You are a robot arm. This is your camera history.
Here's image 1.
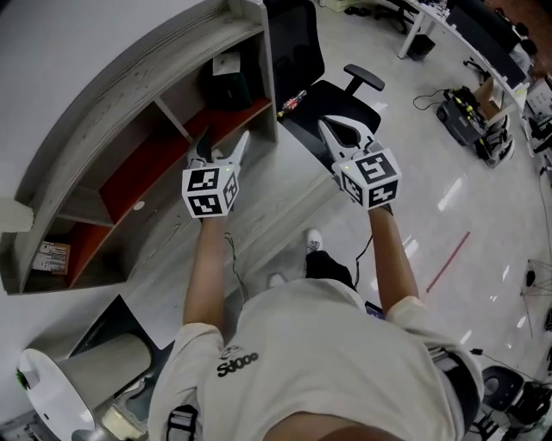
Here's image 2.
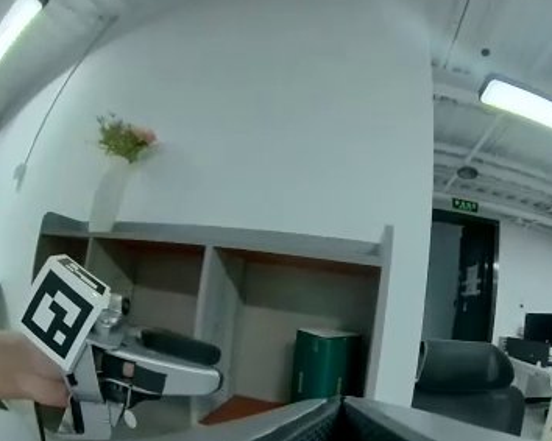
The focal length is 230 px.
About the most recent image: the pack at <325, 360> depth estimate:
29cm
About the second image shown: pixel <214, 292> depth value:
37cm
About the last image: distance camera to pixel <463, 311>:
262cm
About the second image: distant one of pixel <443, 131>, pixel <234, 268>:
pixel <443, 131>
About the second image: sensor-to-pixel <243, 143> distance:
60cm
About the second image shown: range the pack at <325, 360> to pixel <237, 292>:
21cm
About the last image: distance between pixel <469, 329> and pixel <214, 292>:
378cm
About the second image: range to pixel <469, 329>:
239cm
